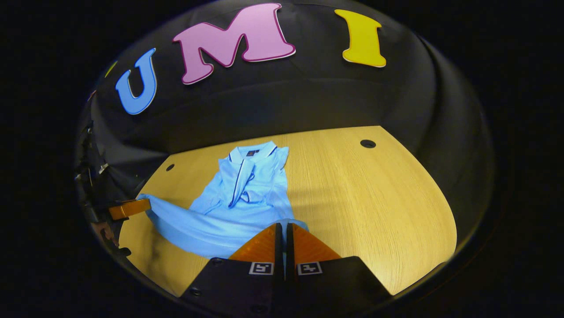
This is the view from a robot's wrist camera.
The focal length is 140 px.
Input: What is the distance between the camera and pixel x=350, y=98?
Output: Roughly 0.401 m
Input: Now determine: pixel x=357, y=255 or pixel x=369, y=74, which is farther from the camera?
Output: Pixel x=369, y=74
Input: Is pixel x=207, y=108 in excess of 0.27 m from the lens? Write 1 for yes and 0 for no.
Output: 1
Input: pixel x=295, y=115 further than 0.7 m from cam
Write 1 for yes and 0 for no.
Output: 0
